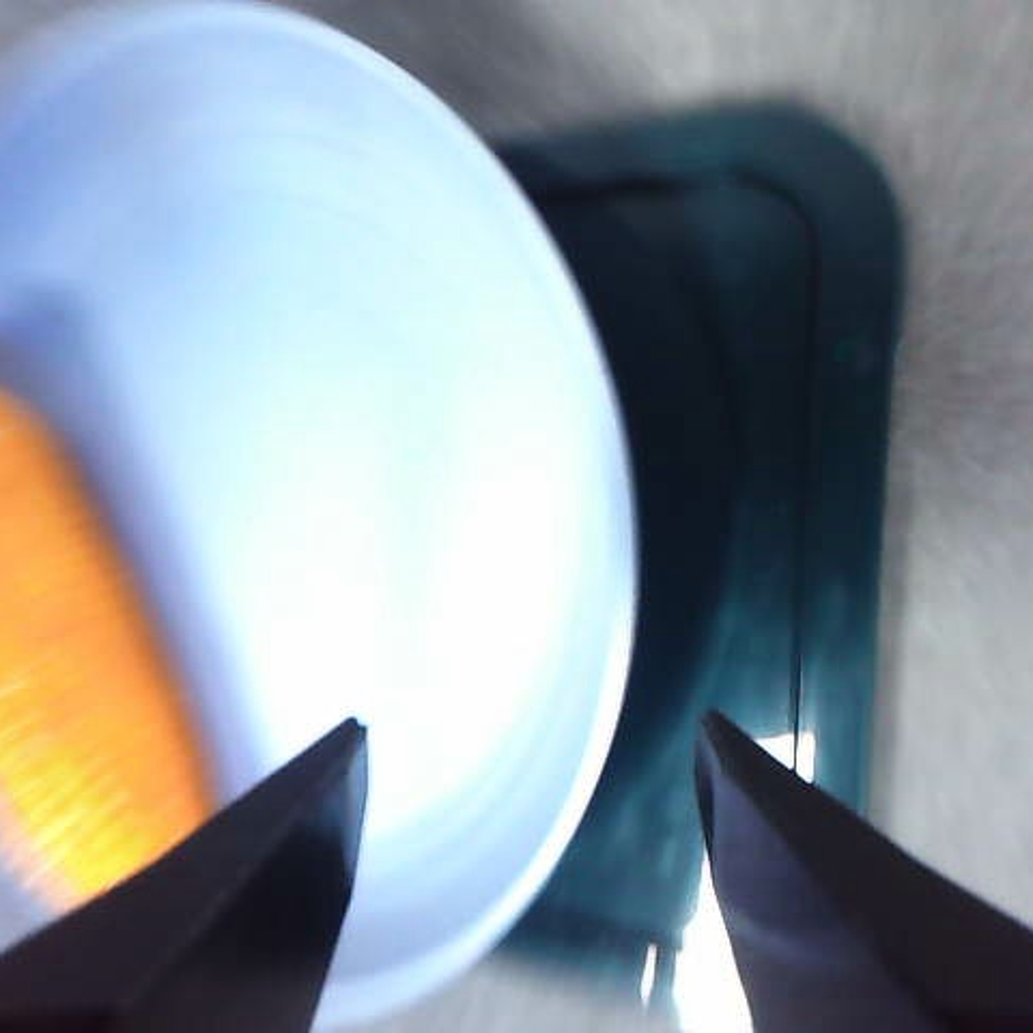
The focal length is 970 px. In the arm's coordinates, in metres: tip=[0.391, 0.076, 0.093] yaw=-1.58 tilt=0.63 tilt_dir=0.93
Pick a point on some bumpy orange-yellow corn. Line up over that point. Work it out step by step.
Bumpy orange-yellow corn: pixel (7, 625)
Going straight down, the gripper lands at: (699, 677)
Gap right in the image ≈ -0.134 m
Gap up in the image ≈ 0.005 m
Image right, in the arm's axes = (cos(yaw), sin(yaw)) = (cos(-1.58), sin(-1.58)) = (-0.009, -1.000)
Image up, in the arm's axes = (-sin(yaw), cos(yaw)) = (1.000, -0.009)
Move = gap right × image right + gap up × image up = -0.134 × (-0.009, -1.000) + 0.005 × (1.000, -0.009) = (0.006, 0.134) m
Target = tip + move = (0.391, 0.076) + (0.006, 0.134) = (0.397, 0.210) m
Distance to move = √(0.006² + 0.134²) = 0.134 m
Lined up already (within 0.02 m)? 0.134 ≥ 0.02, so no
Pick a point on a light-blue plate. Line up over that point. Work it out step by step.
Light-blue plate: pixel (362, 429)
Going straight down, the gripper lands at: (699, 677)
Gap right in the image ≈ -0.068 m
Gap up in the image ≈ 0.046 m
Image right, in the arm's axes = (cos(yaw), sin(yaw)) = (cos(-1.58), sin(-1.58)) = (-0.009, -1.000)
Image up, in the arm's axes = (-sin(yaw), cos(yaw)) = (1.000, -0.009)
Move = gap right × image right + gap up × image up = -0.068 × (-0.009, -1.000) + 0.046 × (1.000, -0.009) = (0.047, 0.068) m
Target = tip + move = (0.391, 0.076) + (0.047, 0.068) = (0.438, 0.144) m
Distance to move = √(0.047² + 0.068²) = 0.083 m
Lined up already (within 0.02 m)? 0.083 ≥ 0.02, so no
